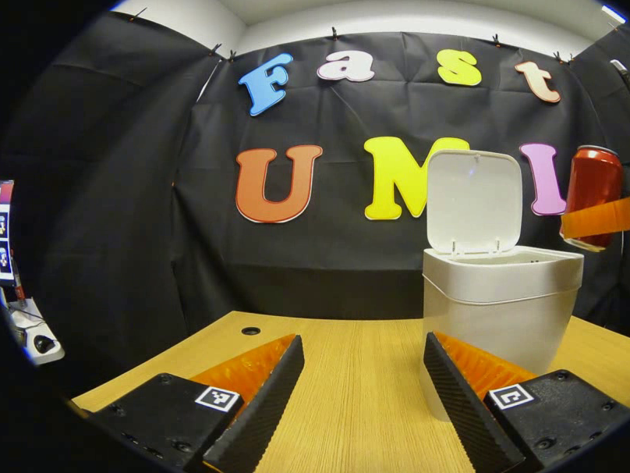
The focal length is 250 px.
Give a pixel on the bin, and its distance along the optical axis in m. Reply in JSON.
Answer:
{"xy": [499, 300], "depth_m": 0.183}

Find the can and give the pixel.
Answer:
(592, 183)

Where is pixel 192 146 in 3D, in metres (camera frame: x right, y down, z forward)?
(-0.461, -0.358, 0.777)

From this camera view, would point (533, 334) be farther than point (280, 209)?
No

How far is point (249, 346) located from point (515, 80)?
4.467 feet

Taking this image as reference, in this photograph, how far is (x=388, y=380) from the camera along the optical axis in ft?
1.197

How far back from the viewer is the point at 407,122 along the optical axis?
0.687 meters

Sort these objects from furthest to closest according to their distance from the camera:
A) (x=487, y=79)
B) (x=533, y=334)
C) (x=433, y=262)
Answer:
(x=487, y=79), (x=433, y=262), (x=533, y=334)

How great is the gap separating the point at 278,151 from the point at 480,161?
0.616m

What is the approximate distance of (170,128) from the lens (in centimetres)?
71.2

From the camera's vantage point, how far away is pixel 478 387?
0.071 m

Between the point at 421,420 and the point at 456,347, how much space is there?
0.272 metres

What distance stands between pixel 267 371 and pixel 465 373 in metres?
0.096

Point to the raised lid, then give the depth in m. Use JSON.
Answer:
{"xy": [473, 198], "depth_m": 0.339}

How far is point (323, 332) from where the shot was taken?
1.934 feet

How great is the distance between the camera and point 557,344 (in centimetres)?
17.2

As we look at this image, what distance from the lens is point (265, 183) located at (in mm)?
768

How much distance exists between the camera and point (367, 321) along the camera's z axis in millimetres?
646

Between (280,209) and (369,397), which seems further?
(280,209)

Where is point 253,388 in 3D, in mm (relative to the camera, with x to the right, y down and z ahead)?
(-32, 75, 90)
